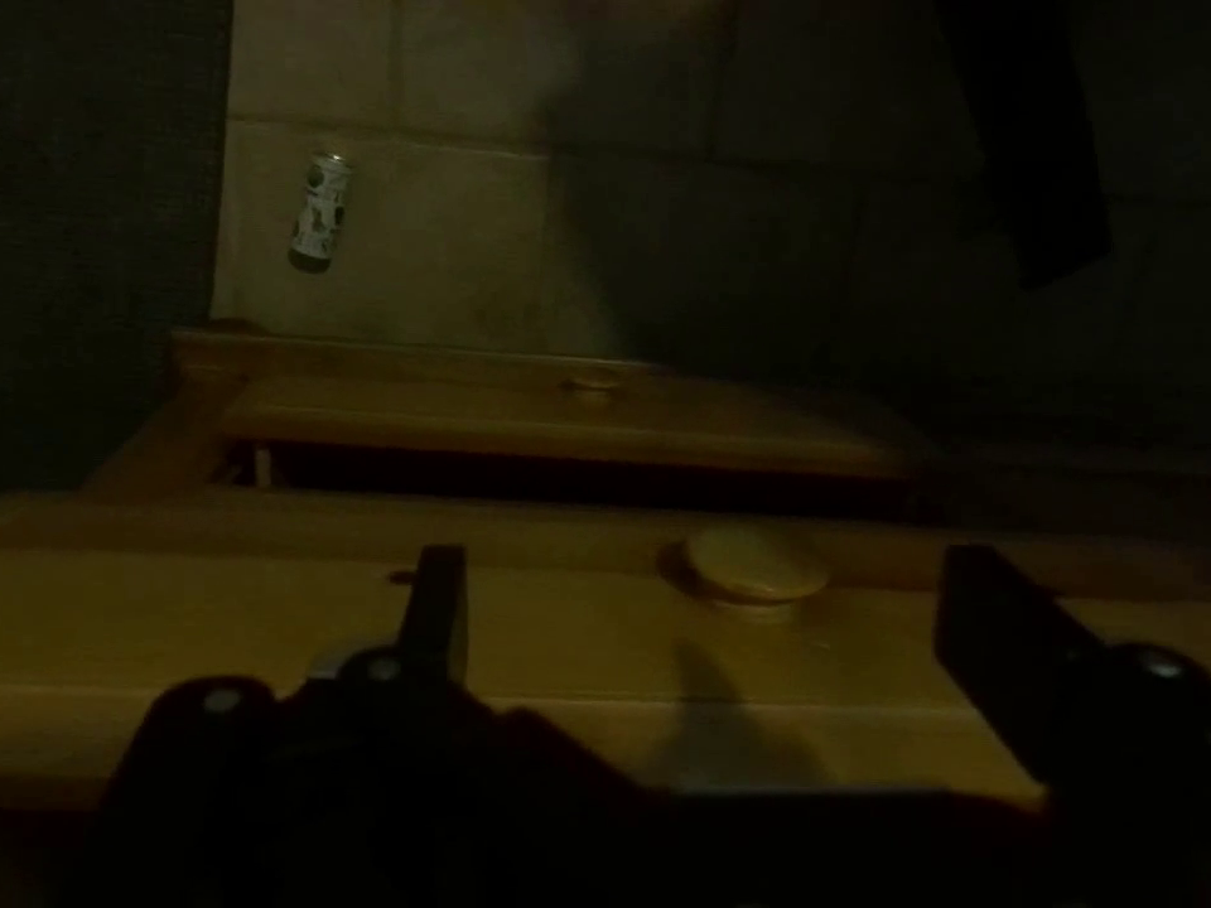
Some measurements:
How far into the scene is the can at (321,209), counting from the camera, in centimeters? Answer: 83.1
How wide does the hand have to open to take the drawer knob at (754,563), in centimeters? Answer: 4.0
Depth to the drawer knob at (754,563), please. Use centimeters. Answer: 28.1
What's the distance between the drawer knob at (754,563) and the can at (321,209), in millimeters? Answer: 659
